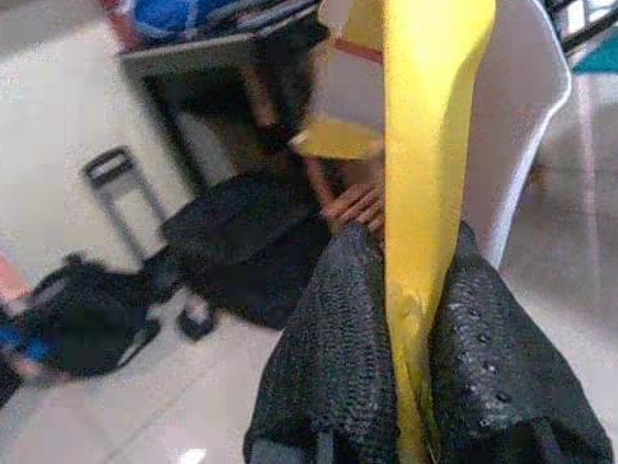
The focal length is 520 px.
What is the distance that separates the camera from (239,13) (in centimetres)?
112.4

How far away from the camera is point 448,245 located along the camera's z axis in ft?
0.226

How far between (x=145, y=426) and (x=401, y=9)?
118.3 centimetres

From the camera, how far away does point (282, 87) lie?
3.350ft

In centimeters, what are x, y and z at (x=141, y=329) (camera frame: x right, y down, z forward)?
(-41.2, 24.1, 133.1)

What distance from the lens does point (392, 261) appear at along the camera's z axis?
0.068 meters

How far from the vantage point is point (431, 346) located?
65mm

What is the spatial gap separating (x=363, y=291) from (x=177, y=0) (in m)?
1.307

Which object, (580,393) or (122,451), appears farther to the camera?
(122,451)

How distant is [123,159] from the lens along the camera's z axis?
4.846ft

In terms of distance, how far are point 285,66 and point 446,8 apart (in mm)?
991

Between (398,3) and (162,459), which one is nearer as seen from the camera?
(398,3)

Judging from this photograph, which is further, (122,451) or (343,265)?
(122,451)

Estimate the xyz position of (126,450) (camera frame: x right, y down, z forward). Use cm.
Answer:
(-36.1, 43.4, 108.0)

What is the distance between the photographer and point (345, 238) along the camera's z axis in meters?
0.084

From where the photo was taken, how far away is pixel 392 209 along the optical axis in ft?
0.226

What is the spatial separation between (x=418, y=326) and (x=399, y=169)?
0.021 m

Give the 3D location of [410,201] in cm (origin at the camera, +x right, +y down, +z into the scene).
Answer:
(1.4, -0.4, 6.8)

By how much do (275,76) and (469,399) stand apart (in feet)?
3.329

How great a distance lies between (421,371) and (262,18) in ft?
3.493

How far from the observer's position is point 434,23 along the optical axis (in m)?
0.069
